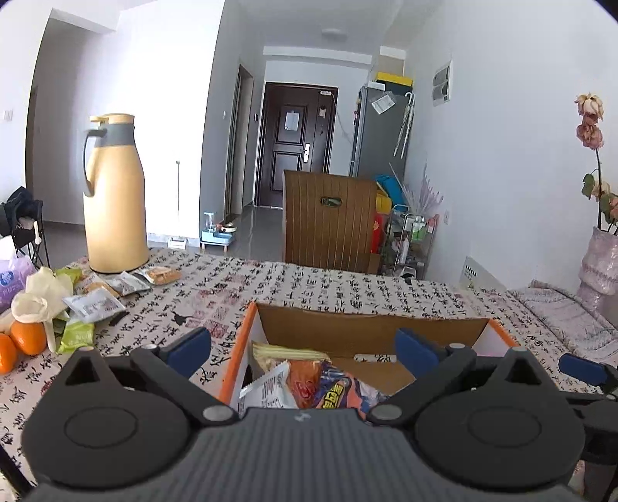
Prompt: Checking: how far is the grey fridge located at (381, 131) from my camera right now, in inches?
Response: 106.4 inches or so.

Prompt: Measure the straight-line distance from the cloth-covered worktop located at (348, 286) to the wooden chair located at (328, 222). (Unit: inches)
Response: Just about 23.7 inches.

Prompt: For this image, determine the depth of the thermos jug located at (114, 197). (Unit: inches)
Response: 17.5 inches, roughly.

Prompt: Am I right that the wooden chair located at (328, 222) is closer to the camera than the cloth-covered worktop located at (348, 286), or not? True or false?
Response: false

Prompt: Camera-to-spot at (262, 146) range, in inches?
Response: Somewhere near 175.0 inches.

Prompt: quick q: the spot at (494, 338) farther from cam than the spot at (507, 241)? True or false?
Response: false

